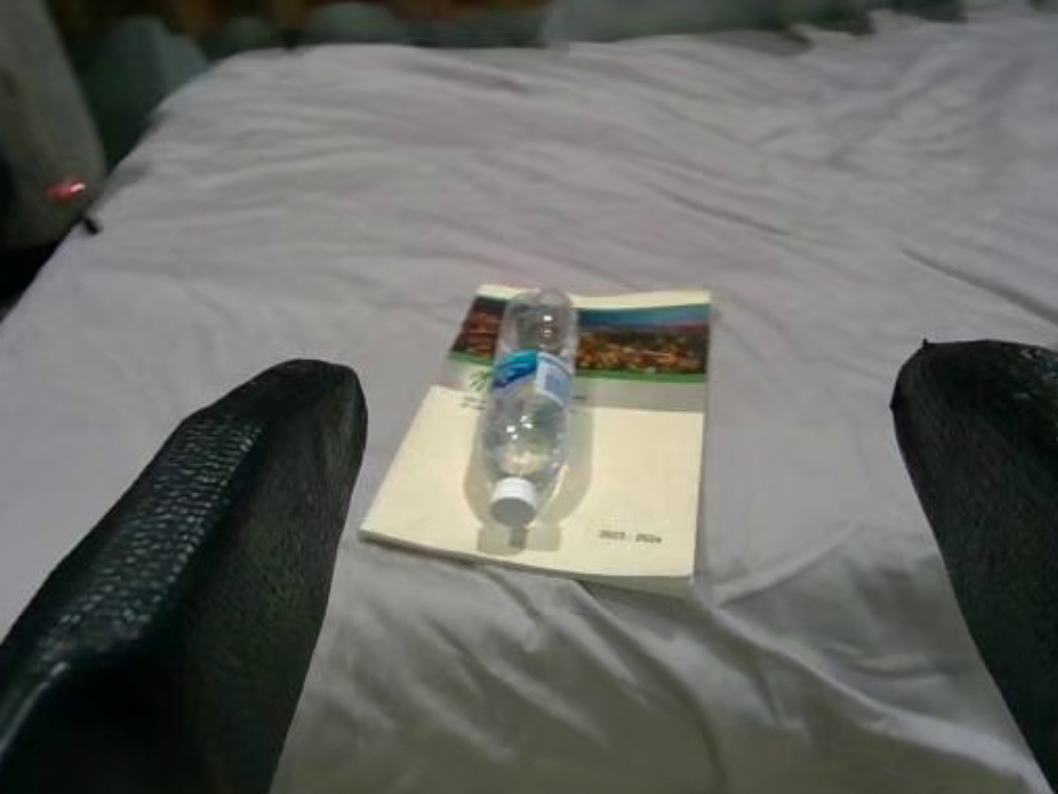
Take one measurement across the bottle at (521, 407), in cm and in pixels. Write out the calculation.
Real size ≈ 5.1 cm
Edge pixels: (487, 404), (567, 412)
Apparent size = √((567 - 487)² + (412 - 404)²) = 80 px
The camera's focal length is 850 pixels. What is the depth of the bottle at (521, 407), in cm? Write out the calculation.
Distance from the camera = focal length · real size / apparent size = 850 · 5.1 / 80 = 54.2 cm
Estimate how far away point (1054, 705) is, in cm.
7.0
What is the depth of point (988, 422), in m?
0.080
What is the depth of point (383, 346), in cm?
64.5
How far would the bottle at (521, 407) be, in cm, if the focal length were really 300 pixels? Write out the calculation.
Distance from the camera = focal length · real size / apparent size = 300 · 5.1 / 80 = 19.1 cm
